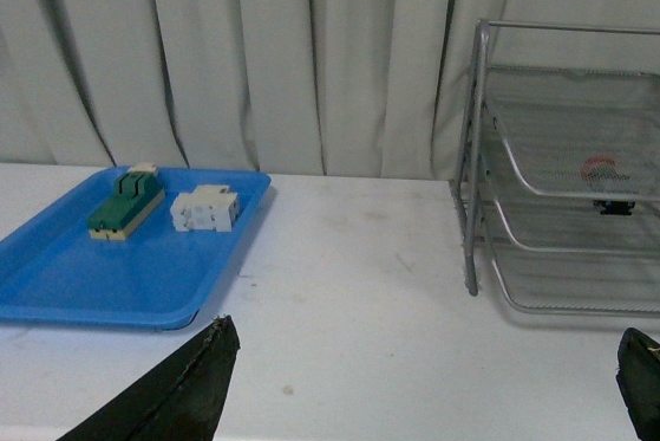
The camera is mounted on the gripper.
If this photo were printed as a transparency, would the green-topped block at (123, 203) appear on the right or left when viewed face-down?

right

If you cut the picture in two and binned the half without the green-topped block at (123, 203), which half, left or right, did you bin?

right

